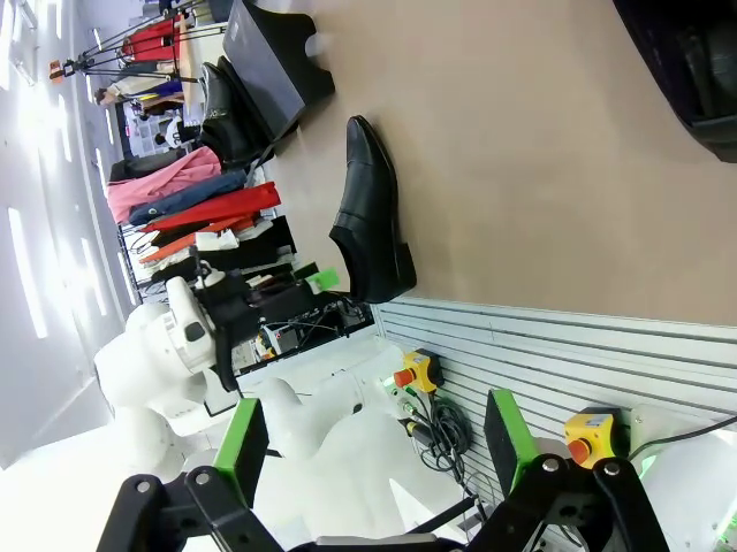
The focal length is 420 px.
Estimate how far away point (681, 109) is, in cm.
16.6
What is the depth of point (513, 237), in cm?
41.6
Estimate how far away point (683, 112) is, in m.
0.166
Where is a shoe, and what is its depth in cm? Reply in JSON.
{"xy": [364, 232], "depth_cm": 57.5}
